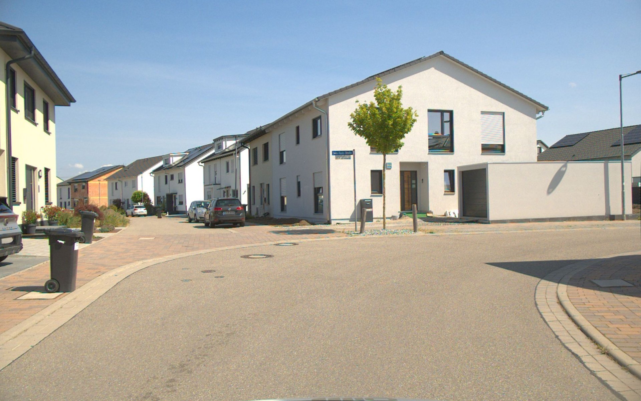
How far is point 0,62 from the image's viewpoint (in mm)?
16385

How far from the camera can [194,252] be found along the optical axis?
14.4m

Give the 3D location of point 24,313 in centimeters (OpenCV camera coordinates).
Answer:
(-388, 143, 694)

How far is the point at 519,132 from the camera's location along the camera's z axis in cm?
3059

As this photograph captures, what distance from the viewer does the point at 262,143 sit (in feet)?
133

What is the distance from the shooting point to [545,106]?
1227 inches

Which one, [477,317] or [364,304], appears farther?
[364,304]

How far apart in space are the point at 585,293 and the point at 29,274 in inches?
382

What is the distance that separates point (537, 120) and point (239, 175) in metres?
29.2

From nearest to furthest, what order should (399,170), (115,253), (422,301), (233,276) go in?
(422,301), (233,276), (115,253), (399,170)

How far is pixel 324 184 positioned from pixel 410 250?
13.8m

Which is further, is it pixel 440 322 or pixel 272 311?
pixel 272 311

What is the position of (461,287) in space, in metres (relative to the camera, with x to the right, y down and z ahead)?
(2.30, 1.45, 9.08)

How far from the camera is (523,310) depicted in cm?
724

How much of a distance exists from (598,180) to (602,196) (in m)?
0.75

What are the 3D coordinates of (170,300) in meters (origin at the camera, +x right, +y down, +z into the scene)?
(-2.25, 1.43, 7.79)

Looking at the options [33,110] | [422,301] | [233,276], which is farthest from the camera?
[33,110]

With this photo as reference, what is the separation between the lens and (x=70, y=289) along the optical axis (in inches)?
329

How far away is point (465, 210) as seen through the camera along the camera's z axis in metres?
26.7

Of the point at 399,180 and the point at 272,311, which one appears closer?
the point at 272,311

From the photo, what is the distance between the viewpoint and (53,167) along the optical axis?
24731mm

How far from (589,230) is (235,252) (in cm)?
1302

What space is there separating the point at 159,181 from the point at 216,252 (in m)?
68.8
